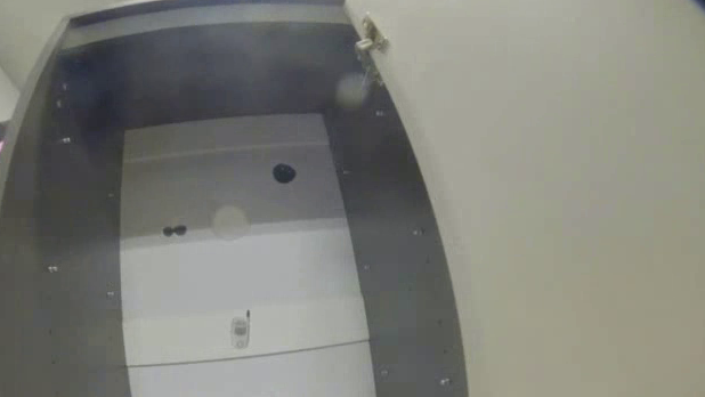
Query: Say the depth of the point at (435,393).
A) 69 mm
B) 680 mm
C) 318 mm
D) 149 mm
Result: C
Query: Depth check: which is nearer the camera, the point at (456,126) or the point at (291,238)?
A) the point at (456,126)
B) the point at (291,238)
Result: A
Query: Given the point at (410,361) and the point at (2,258), return the one closer to the camera.
A) the point at (410,361)
B) the point at (2,258)
Result: B
Query: Could you estimate how far the point at (107,359) is from the camera?
A) 170 mm
B) 670 mm
C) 337 mm
Result: C
Query: Tell me how far into the scene the point at (412,280) sits, measured from the camera.
A) 216 mm
B) 69 mm
C) 123 mm
D) 382 mm
Result: D
Query: In three-dimensional space, how far apart are the point at (435,393) and the point at (410,361)?
A) 106 mm
B) 40 mm
C) 174 mm
D) 65 mm
Result: D
